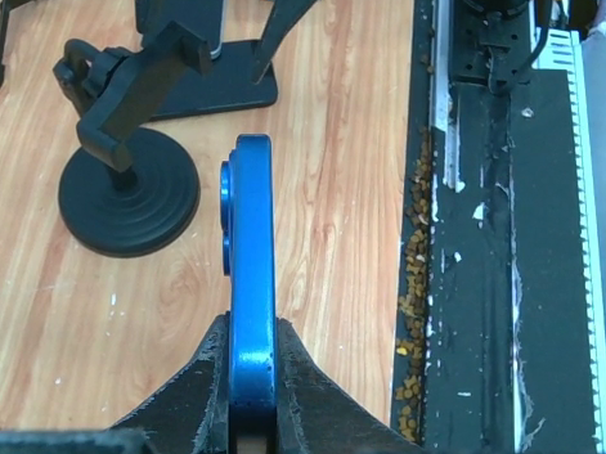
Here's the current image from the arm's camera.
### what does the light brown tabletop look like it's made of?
wood

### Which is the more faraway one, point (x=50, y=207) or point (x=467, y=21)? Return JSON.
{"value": "point (x=467, y=21)"}

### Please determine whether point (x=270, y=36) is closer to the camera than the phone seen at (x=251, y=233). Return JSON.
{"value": false}

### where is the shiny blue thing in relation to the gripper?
held between its fingers

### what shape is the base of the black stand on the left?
it's a round, flat disc.

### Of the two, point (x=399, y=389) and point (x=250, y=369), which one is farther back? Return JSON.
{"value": "point (x=399, y=389)"}

